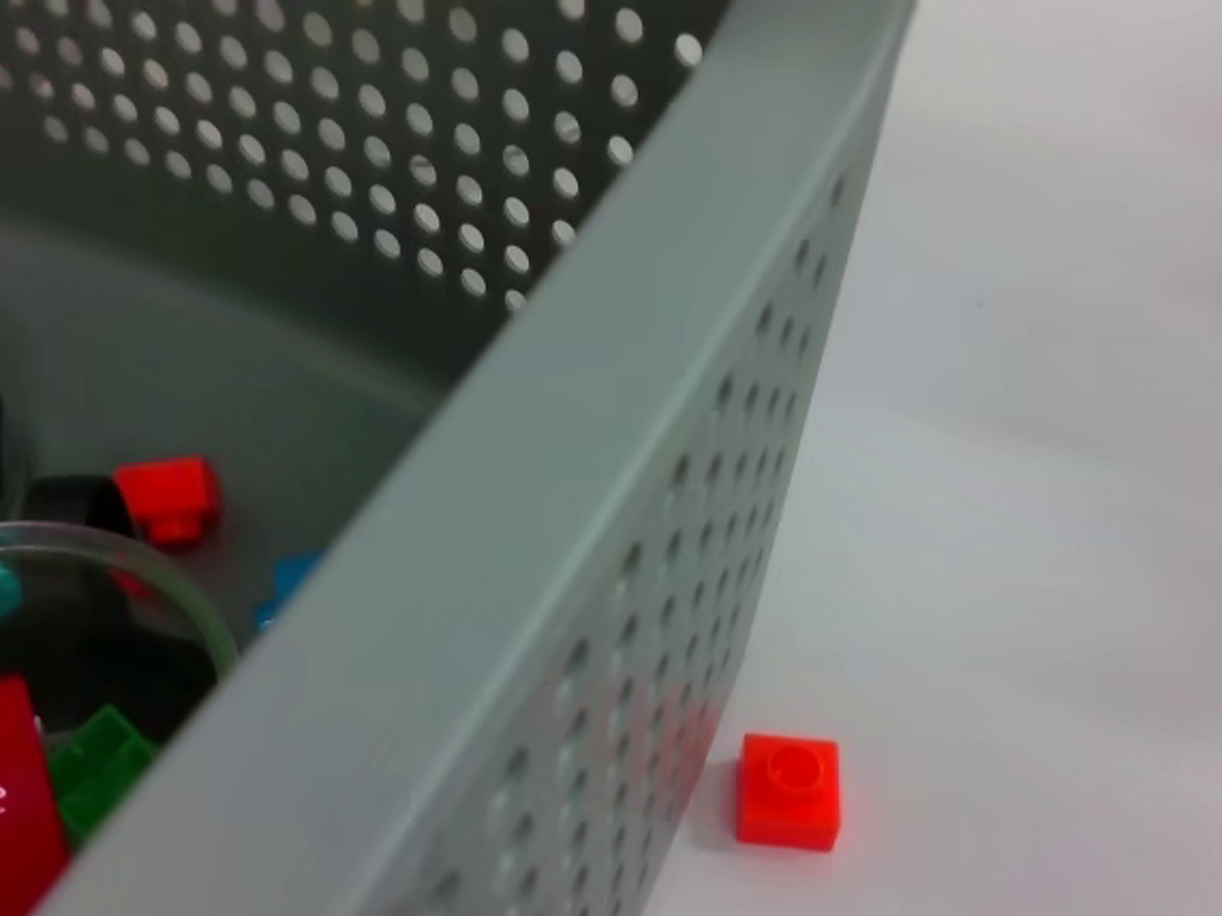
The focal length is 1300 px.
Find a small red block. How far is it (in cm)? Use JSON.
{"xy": [790, 792], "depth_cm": 21.3}
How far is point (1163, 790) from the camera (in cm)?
22.4
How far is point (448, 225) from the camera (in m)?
0.244
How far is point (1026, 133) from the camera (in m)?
0.332
